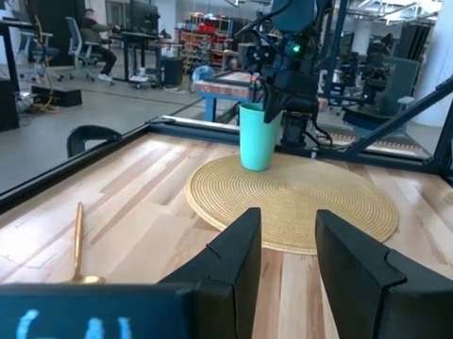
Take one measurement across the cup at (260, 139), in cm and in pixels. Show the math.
True span ≈ 14.4 cm
Opposite edges: (260, 103), (260, 170)
Span in the image = 170 - 103 = 67 px
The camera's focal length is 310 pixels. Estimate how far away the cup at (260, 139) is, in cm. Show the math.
Distance = focal length · true span / span in the image = 310 · 14.4 / 67 = 66.6 cm
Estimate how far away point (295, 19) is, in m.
0.435
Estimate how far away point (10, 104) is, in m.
3.468
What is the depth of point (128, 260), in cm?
37.1
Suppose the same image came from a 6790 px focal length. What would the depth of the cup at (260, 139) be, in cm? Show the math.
Distance = focal length · true span / span in the image = 6790 · 14.4 / 67 = 1459.3 cm
